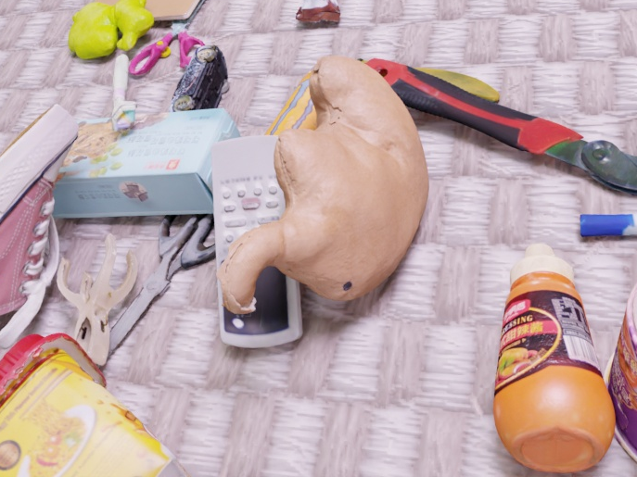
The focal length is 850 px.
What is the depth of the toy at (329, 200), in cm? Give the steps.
Edges: (355, 59), (241, 313)
Actual size ≈ 19.0 cm
Size in the image = √((355 - 241)² + (313 - 59)²) = 278 px
Depth = focal length · actual size / size in the image = 850 · 19.0 / 278 = 58.1 cm
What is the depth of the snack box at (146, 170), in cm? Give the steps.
Edges: (72, 144), (237, 137)
Actual size ≈ 13.8 cm
Size in the image = √((237 - 72)² + (144 - 137)²) = 165 px
Depth = focal length · actual size / size in the image = 850 · 13.8 / 165 = 71.1 cm
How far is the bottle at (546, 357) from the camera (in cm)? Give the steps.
Edges: (526, 249), (591, 467)
Actual size ≈ 13.9 cm
Size in the image = √((591 - 526)² + (467 - 249)²) = 227 px
Depth = focal length · actual size / size in the image = 850 · 13.9 / 227 = 52.0 cm
